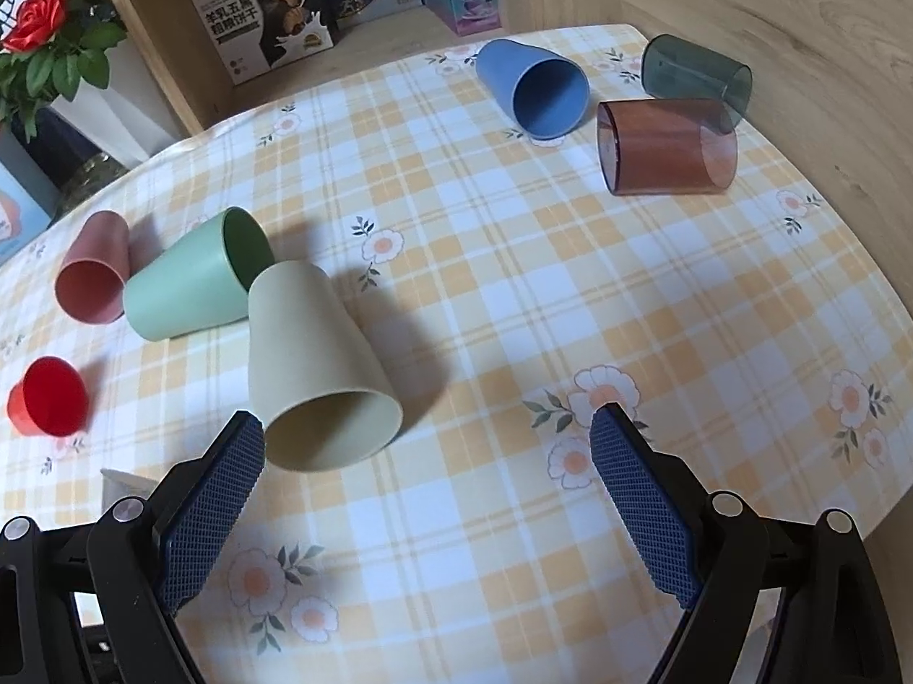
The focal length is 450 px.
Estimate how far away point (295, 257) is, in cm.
32.4
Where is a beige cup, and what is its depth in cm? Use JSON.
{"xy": [304, 358], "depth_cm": 19.0}
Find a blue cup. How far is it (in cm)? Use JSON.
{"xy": [540, 88], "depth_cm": 35.7}
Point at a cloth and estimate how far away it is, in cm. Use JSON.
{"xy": [456, 589], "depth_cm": 18.0}
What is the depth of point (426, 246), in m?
0.302
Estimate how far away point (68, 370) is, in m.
0.276
